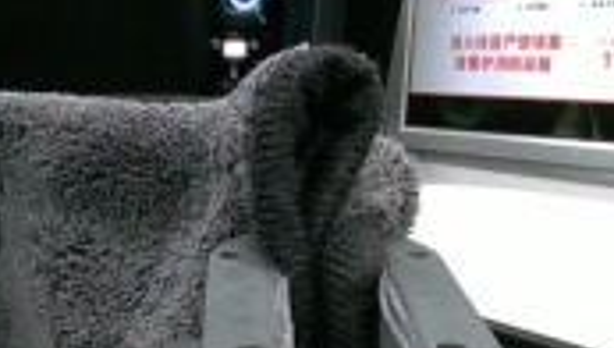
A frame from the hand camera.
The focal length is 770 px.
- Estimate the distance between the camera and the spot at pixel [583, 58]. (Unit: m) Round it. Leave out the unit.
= 1.3
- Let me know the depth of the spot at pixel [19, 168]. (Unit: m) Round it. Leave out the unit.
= 0.2
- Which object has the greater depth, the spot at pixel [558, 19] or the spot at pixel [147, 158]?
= spot at pixel [558, 19]
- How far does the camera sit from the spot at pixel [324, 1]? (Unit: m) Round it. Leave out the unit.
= 1.3
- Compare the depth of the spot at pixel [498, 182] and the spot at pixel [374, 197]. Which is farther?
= spot at pixel [498, 182]
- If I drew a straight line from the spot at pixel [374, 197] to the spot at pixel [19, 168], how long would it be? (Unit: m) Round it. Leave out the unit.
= 0.1
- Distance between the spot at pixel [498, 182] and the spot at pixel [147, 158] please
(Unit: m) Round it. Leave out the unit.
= 1.4
